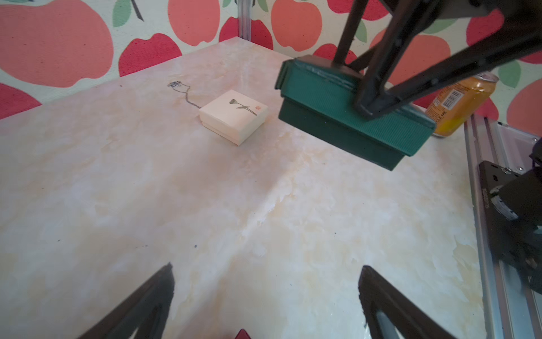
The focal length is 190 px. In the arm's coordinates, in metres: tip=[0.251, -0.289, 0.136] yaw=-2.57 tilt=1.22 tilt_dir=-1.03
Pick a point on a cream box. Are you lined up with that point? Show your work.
Cream box: at (235, 114)
Going straight down, the gripper lands at: (256, 312)
Error right in the image: about -0.050 m
Error up in the image: about 0.255 m
Image right, in the arm's axes = (cos(yaw), sin(yaw)) = (cos(-2.57), sin(-2.57)) = (-0.841, -0.541)
Image up, in the arm's axes = (-sin(yaw), cos(yaw)) = (0.541, -0.841)
Move = error right * image right + error up * image up = -0.050 * (-0.841, -0.541) + 0.255 * (0.541, -0.841) = (0.180, -0.187) m
Target = tip + move = (0.251, -0.289) + (0.180, -0.187) = (0.431, -0.476) m
Distance to move = sqrt(0.180^2 + (-0.187)^2) = 0.260 m
Lined up (within 0.02 m)? 0.260 >= 0.02, so no
